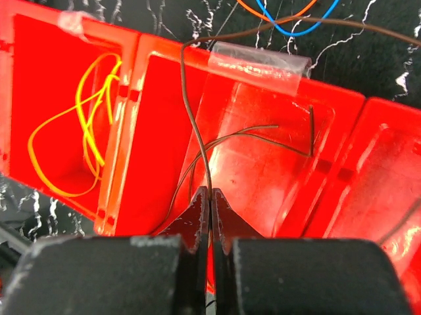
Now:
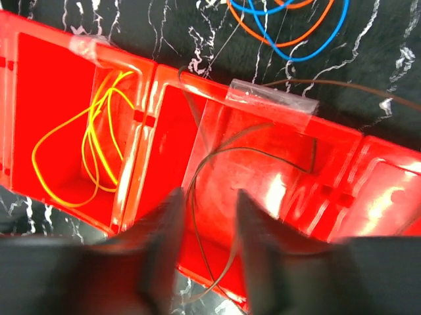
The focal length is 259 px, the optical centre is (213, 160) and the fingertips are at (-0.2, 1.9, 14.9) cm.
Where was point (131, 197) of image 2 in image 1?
[117, 180]
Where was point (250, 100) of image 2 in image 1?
[234, 63]
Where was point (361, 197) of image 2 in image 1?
[365, 172]
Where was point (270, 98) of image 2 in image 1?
[256, 59]
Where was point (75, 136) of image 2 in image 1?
[75, 127]
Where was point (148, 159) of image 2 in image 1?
[133, 138]
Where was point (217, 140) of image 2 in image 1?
[216, 127]
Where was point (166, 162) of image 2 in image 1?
[159, 146]
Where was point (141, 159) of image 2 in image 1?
[126, 138]
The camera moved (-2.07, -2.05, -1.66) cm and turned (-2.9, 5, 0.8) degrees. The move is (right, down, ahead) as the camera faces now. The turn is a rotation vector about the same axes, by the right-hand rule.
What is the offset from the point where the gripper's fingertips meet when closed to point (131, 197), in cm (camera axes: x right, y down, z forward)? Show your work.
Match in image 1: (117, 180)
Lens distortion: small
With the camera's turn undone = (117, 180) rotated by (2.9, -5, -0.8) degrees = (91, 169)
Shift in x = 91 - 131 = -40 px
Pixels from centre = 91 - 213 = -122 px
Depth = (focal length * move right - pixels from centre * move ahead) / shift = (259 * (-2.07) - (-122) * (-1.66)) / (-40) = (-536.13 - 202.52) / (-40) = -738.65 / (-40) = 18.5 cm
Right of the camera = (x - centre x) * depth / focal length = (131 - 213) * 18.5 / 259 = -5.9 cm
Down from the camera = (y - centre y) * depth / focal length = (197 - 160) * 18.5 / 259 = 2.6 cm
From the fingertips = (right, down, depth) - fingertips = (-5.9, 2.6, 18.5) - (-0.2, 1.9, 14.9) = (-5.7, 0.7, 3.6) cm
Between the fingers? no
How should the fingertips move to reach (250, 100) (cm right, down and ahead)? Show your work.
Match in image 1: (234, 63)
Lens distortion: small
With the camera's turn undone = (234, 63) rotated by (2.9, -5, -0.8) degrees = (210, 48)
Shift in y = 48 - 100 = -52 px
Pixels from centre = 48 - 160 = -112 px
Depth = (focal length * move down - pixels from centre * move ahead) / shift = (259 * (-2.05) - (-112) * (-1.66)) / (-52) = (-530.95 - 185.92) / (-52) = -716.87 / (-52) = 13.8 cm
Right of the camera = (x - centre x) * depth / focal length = (250 - 213) * 13.8 / 259 = 2.0 cm
Down from the camera = (y - centre y) * depth / focal length = (100 - 160) * 13.8 / 259 = -3.2 cm
From the fingertips = (right, down, depth) - fingertips = (2.0, -3.2, 13.8) - (-0.2, 1.9, 14.9) = (2.2, -5.1, -1.1) cm
Between the fingers? no
